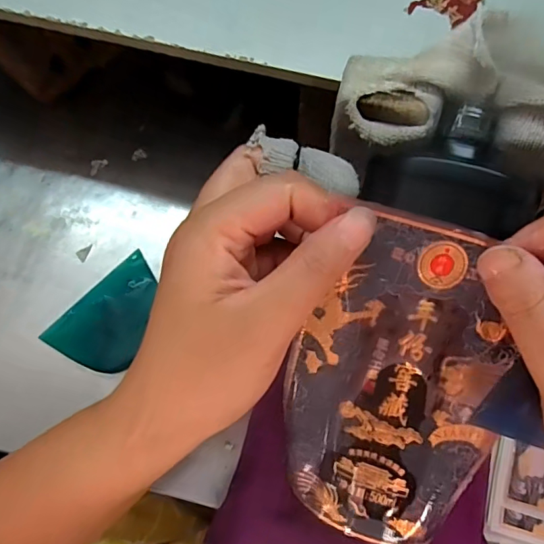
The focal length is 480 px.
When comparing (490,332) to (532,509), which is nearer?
(490,332)

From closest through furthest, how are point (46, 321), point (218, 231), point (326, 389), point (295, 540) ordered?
point (218, 231) < point (326, 389) < point (295, 540) < point (46, 321)

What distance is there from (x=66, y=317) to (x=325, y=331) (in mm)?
208

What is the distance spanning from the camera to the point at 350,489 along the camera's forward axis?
8.18 inches

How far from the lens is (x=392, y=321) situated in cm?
20.0

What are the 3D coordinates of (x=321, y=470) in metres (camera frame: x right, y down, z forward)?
(0.022, 0.089, 0.215)

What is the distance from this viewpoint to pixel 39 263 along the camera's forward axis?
1.160 feet

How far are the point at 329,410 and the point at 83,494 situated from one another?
109 mm

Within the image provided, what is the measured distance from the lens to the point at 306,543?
261 millimetres

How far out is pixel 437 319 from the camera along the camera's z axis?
7.79 inches

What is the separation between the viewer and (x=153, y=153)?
1.243 ft

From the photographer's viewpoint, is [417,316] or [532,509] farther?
[532,509]

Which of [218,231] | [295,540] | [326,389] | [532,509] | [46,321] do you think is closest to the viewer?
[218,231]

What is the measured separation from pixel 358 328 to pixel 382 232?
0.139 feet

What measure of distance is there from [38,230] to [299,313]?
0.846 feet

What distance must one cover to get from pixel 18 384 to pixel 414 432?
10.34 inches

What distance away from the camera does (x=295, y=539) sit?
0.862ft

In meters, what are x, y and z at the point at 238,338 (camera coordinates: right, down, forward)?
(-0.012, 0.025, 0.182)

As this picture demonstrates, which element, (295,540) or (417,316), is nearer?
(417,316)

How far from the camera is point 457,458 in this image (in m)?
0.203

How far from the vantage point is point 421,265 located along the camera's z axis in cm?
19.5

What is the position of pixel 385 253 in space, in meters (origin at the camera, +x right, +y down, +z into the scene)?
(0.047, -0.007, 0.198)

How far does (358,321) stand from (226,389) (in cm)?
6.3
